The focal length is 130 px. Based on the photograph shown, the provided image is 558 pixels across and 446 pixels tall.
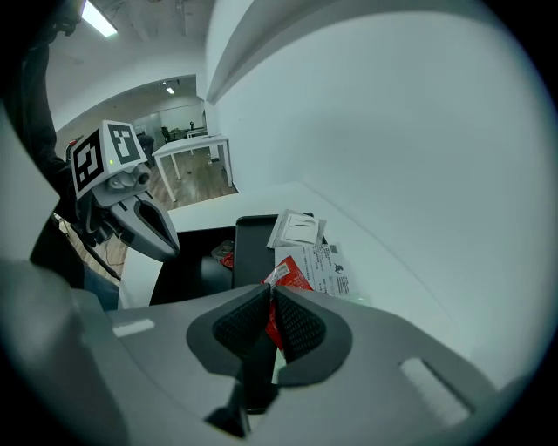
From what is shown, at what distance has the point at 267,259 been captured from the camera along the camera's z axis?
6.83 inches

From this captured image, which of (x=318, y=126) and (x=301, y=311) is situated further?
(x=318, y=126)

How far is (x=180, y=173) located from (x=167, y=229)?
324.7 centimetres

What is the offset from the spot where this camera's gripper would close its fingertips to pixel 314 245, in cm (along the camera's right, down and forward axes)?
(5.8, -2.0, 6.2)

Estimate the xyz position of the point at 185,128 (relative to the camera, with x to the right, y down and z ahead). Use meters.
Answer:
(-3.612, -3.673, 3.976)

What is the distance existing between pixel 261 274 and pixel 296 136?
20.37 inches

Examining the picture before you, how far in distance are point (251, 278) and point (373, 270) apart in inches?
10.20

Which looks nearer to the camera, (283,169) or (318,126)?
(318,126)

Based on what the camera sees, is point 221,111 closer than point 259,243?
No

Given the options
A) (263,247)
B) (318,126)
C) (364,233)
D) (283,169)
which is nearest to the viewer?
(263,247)

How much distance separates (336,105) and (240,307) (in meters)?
0.469

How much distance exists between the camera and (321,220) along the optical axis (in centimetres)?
21.0

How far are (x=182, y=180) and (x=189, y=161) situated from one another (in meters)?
1.278

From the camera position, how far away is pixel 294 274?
0.404 feet

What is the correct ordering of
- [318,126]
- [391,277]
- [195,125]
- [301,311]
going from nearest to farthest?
1. [301,311]
2. [391,277]
3. [318,126]
4. [195,125]

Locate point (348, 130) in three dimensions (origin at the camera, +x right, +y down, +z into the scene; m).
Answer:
(0.192, -0.241, 0.284)

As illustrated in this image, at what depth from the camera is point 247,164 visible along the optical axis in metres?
1.116

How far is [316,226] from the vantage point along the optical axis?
19.4 cm

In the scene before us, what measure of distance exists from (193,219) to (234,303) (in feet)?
1.088

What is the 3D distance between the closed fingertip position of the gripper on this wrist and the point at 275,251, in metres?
0.068

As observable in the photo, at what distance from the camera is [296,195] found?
0.442 meters

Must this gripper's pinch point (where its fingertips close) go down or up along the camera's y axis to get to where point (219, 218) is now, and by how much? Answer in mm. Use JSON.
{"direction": "up", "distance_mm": 59}

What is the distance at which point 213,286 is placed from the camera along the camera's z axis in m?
0.197

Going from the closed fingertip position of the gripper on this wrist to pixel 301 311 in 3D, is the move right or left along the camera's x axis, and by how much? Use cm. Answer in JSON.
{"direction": "right", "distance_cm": 2.2}

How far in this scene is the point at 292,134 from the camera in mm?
485

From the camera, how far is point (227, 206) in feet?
1.248

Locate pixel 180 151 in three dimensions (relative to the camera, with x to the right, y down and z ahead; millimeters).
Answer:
(-1200, -878, 1333)
